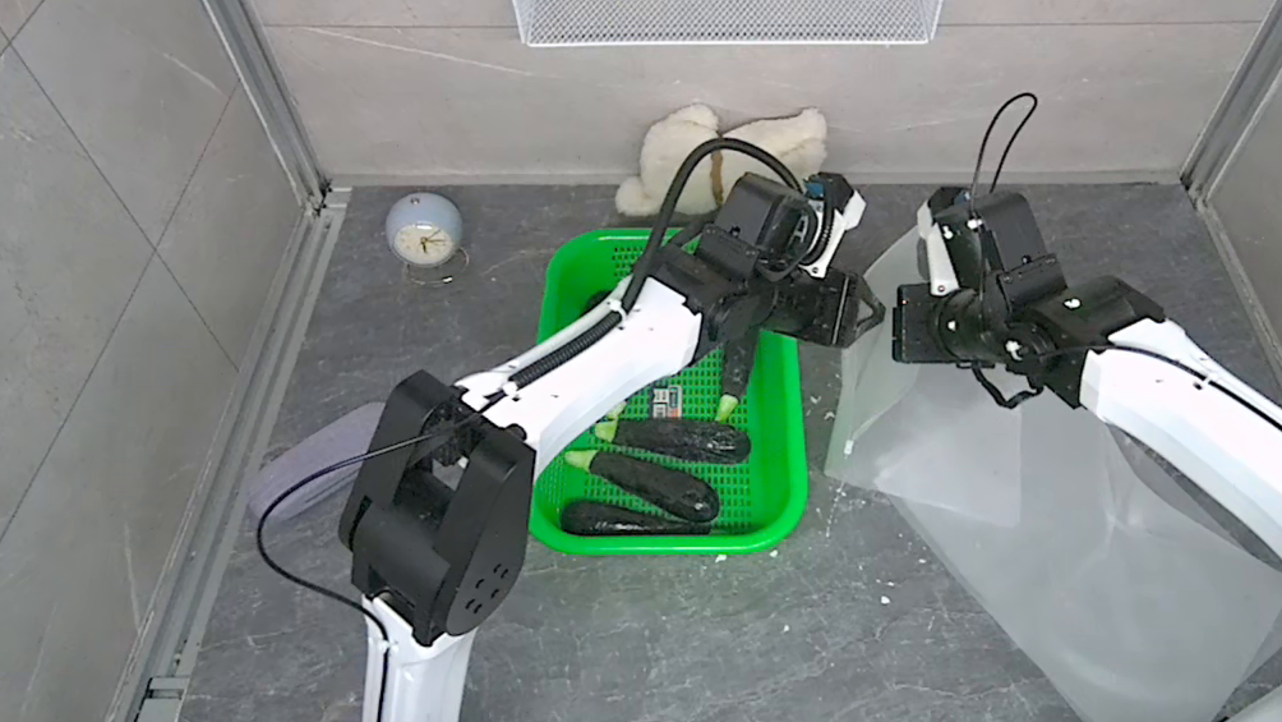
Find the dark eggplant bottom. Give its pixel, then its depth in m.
(591, 516), 0.891 m
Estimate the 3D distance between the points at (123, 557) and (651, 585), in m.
0.511
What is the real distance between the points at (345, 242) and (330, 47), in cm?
23.9
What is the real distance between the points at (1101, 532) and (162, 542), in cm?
95.4
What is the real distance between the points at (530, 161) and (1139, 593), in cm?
87.6
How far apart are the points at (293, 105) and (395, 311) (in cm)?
30.2
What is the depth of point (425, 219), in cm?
108.7
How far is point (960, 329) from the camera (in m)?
0.720
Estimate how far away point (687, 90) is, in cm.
116.4
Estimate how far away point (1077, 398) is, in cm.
60.2
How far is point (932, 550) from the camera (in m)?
0.911
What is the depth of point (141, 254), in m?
0.927
